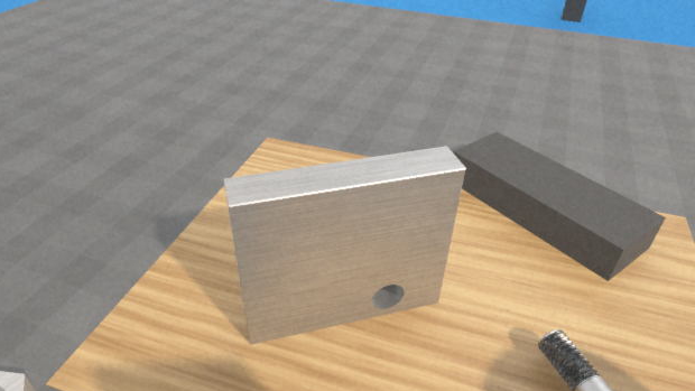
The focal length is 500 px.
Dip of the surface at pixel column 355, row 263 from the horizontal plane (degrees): 90
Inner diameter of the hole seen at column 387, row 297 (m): 0.020
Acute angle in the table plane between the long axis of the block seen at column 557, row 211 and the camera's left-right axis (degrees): 52
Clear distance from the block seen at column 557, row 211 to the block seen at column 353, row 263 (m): 0.092
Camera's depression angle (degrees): 37
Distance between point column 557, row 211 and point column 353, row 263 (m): 0.155
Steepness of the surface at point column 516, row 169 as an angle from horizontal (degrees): 0
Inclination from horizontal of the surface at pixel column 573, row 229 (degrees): 89
